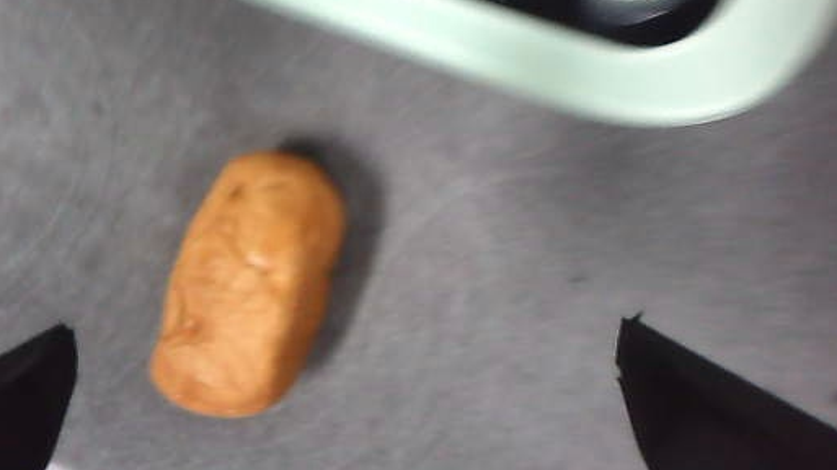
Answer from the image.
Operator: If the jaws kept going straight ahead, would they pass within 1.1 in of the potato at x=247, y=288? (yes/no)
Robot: no
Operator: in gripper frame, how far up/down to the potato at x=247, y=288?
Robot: Move 0.049 m down.
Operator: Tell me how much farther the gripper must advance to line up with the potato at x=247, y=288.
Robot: Estimated 0.103 m.
